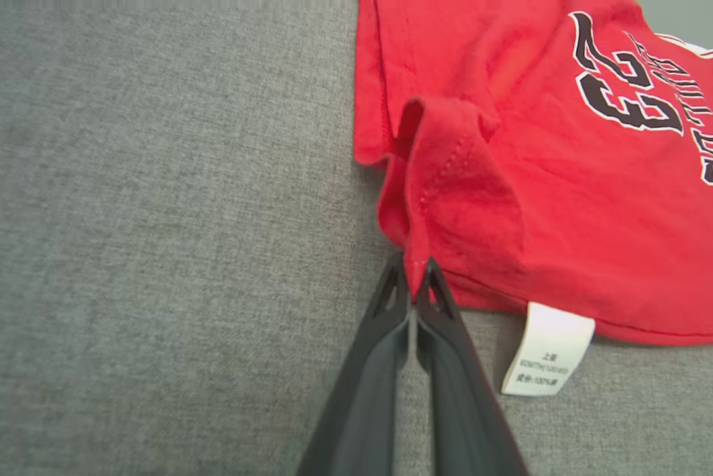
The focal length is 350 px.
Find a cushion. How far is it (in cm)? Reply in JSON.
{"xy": [122, 252], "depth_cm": 9.5}
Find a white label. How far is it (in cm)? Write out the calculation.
Location: (548, 349)
Edge pixels: (535, 396), (563, 311)
Size in the image = sqrt((563 - 535)**2 + (396 - 311)**2) = 89 px
Real size ~ 3.0 cm
Distance = focal length * real size / size in the image = 350 * 3.0 / 89 = 11.8 cm
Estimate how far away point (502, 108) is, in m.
0.170
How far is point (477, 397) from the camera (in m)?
0.063
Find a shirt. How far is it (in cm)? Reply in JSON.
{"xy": [589, 238], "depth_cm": 15.3}
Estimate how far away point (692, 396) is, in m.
0.139
